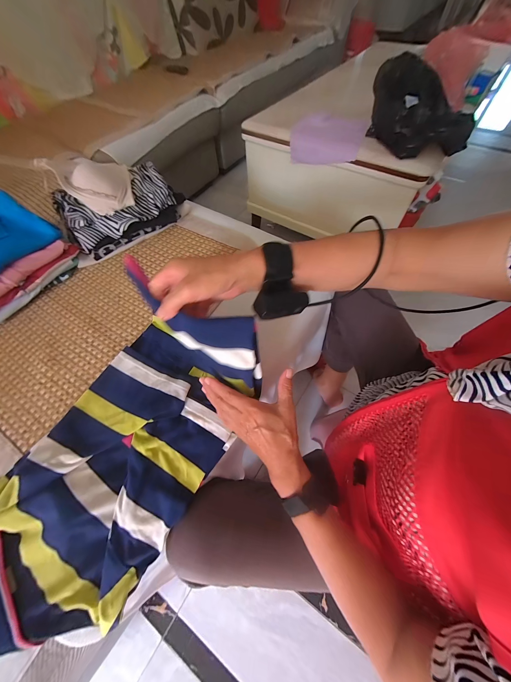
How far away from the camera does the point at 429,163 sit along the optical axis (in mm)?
697

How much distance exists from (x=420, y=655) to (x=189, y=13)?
234.8 centimetres

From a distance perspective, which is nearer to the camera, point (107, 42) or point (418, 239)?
point (418, 239)

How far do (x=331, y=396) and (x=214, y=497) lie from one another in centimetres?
48.4

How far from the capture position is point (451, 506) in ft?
0.656

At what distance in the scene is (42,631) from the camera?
25.6 centimetres

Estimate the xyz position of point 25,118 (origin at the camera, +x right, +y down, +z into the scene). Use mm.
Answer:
(-994, -962, 1028)

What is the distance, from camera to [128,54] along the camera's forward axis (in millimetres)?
1231

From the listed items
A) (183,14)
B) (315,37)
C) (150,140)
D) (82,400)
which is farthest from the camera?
(315,37)

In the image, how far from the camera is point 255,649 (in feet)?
1.810

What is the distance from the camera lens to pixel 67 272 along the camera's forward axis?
21.29 inches

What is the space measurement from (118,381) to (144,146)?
104.3 cm

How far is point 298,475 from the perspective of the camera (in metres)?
0.300

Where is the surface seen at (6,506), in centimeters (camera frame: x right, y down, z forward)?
(-31.5, 20.9, 30.0)

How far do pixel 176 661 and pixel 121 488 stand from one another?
55.8 cm

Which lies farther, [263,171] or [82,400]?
[263,171]

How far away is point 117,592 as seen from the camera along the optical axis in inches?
11.11

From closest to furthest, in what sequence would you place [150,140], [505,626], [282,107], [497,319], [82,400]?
[505,626] < [497,319] < [82,400] < [150,140] < [282,107]

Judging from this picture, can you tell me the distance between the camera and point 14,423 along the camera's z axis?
0.381 m

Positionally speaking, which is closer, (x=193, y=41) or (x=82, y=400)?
(x=82, y=400)

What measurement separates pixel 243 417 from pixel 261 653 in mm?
650

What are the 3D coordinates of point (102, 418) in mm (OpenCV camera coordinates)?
(-238, 121, 370)

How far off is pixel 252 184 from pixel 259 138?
17.7 cm
